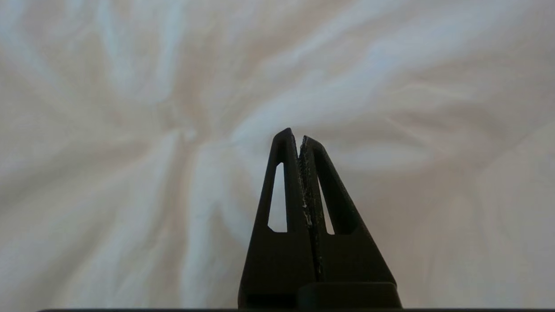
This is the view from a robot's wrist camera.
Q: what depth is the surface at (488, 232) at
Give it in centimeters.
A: Roughly 20.5 centimeters.
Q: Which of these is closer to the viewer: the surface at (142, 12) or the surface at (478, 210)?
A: The surface at (142, 12).
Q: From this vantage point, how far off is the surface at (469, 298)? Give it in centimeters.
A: Roughly 18.8 centimeters.
